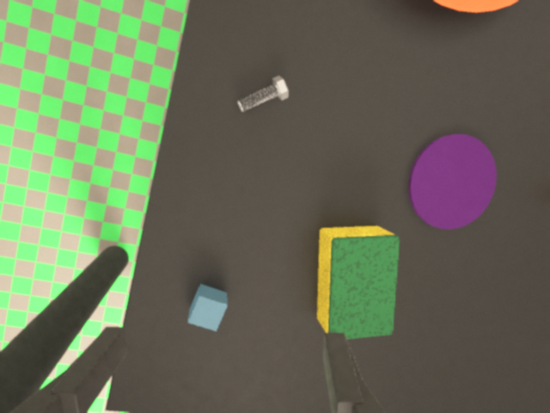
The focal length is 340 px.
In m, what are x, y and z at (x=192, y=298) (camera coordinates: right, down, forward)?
(-0.071, 0.080, 0.296)

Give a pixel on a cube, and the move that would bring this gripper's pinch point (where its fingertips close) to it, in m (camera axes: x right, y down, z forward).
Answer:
[208, 307], offset (-0.031, 0.020, 0.122)

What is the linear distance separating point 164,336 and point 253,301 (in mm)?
83

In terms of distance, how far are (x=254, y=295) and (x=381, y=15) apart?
0.857ft

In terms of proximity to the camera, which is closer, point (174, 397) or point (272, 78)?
point (272, 78)

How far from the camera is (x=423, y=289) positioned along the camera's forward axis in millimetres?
336

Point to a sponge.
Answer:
(357, 280)

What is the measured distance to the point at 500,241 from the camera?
13.47 inches

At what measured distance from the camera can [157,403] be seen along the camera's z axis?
30.7 cm

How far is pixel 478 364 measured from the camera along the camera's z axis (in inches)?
14.38

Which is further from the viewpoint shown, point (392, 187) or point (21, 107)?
point (21, 107)

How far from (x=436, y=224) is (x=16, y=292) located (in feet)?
4.245

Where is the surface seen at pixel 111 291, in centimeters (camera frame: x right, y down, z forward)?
(-55.9, 28.9, 116.2)

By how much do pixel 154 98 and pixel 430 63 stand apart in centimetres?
96.3

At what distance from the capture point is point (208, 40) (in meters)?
0.261

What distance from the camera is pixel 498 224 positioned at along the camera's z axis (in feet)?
1.109

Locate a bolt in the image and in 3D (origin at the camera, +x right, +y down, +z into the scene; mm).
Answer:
(265, 94), at (-7, -87, 264)

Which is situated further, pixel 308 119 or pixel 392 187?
pixel 392 187

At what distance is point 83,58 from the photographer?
1024 millimetres

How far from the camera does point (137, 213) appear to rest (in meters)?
1.131

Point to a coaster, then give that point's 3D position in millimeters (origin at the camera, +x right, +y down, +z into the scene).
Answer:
[452, 181], at (165, -24, 316)
